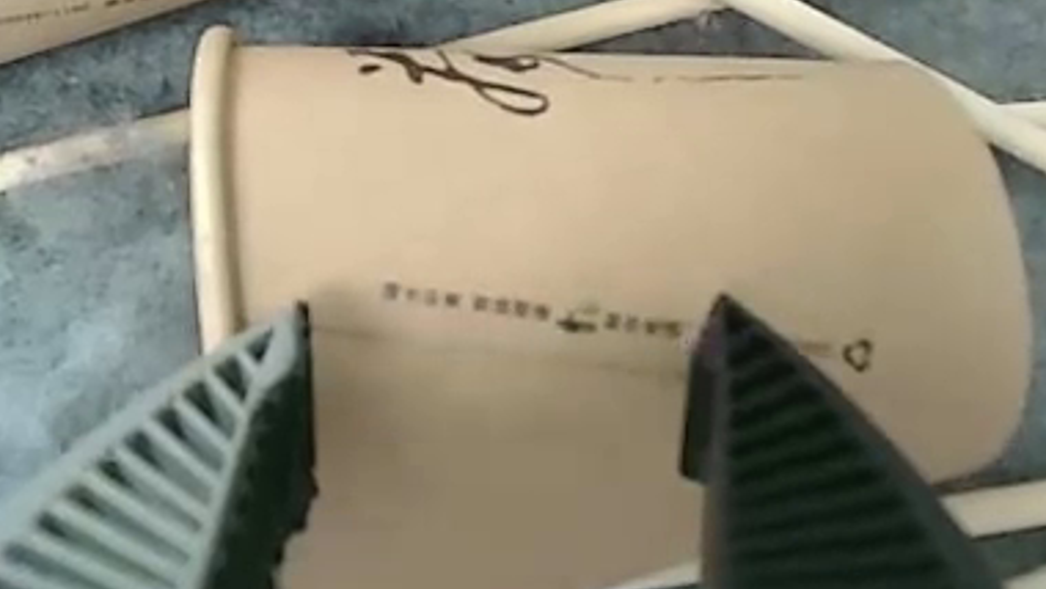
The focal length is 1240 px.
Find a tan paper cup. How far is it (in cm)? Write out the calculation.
Pixel: (510, 238)
Opposite edges: (545, 55), (687, 558)
Size in the image = sqrt((687 - 545)^2 + (558 - 55)^2) = 523 px
Physical size ≈ 6.1 cm
Depth = focal length * physical size / size in the image = 1240 * 6.1 / 523 = 14.5 cm
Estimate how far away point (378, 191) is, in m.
0.135
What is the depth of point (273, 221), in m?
0.134
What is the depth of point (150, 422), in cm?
10.4
